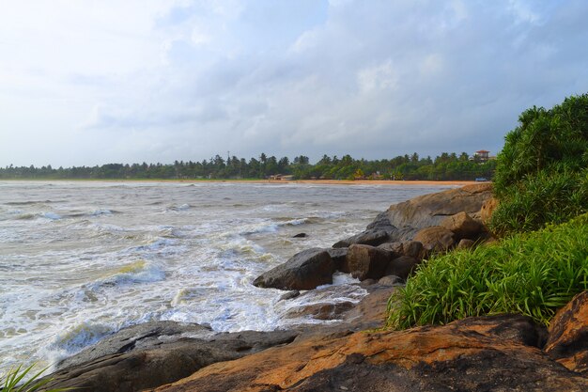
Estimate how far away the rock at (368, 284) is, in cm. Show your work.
Edges: (359, 283), (376, 283)
Physical size ≈ 35.4 cm
Size in pixels = 376 - 359 = 17 px
Focal length ≈ 430 px
Depth = focal length × physical size / size in pixels = 430 × 35.4 / 17 = 895.4 cm
